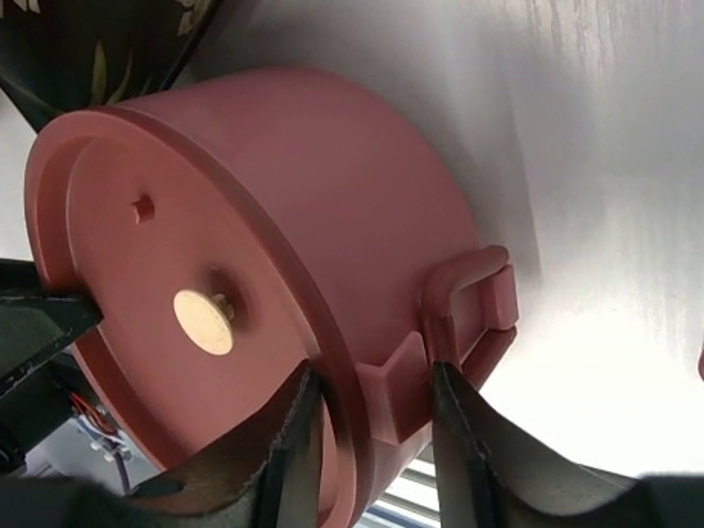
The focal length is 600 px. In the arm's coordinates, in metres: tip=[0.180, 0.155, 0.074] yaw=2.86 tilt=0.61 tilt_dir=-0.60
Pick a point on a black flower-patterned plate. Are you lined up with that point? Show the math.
Black flower-patterned plate: pixel (81, 11)
Going straight down, the gripper lands at: (378, 370)
Gap right in the image ≈ -0.168 m
Gap up in the image ≈ 0.051 m
Image right, in the arm's axes = (cos(yaw), sin(yaw)) = (cos(2.86), sin(2.86)) = (-0.961, 0.278)
Image up, in the arm's axes = (-sin(yaw), cos(yaw)) = (-0.278, -0.961)
Move = gap right * image right + gap up * image up = -0.168 * (-0.961, 0.278) + 0.051 * (-0.278, -0.961) = (0.147, -0.096) m
New position = tip + move = (0.180, 0.155) + (0.147, -0.096) = (0.327, 0.059) m
Distance to move = sqrt(0.147^2 + (-0.096)^2) = 0.176 m
Lined up (within 0.02 m)? 0.176 >= 0.02, so no
